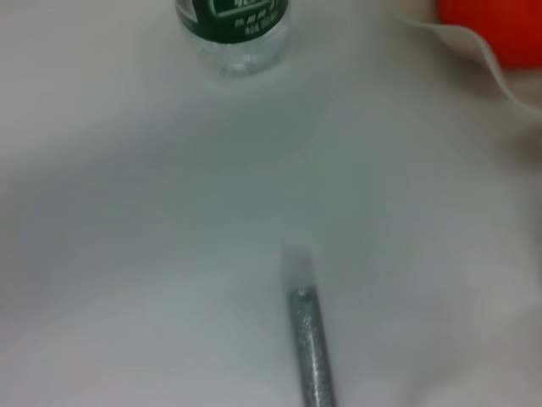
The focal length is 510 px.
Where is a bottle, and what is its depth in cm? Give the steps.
Pixel: (238, 36)
Edges: (188, 37), (287, 37)
Span in pixels = 287 - 188 = 99 px
True span ~ 5.3 cm
Distance from the camera = focal length * true span / span in pixels = 510 * 5.3 / 99 = 27.3 cm
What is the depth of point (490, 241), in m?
0.24
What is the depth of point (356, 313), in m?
0.23
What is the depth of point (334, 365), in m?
0.23
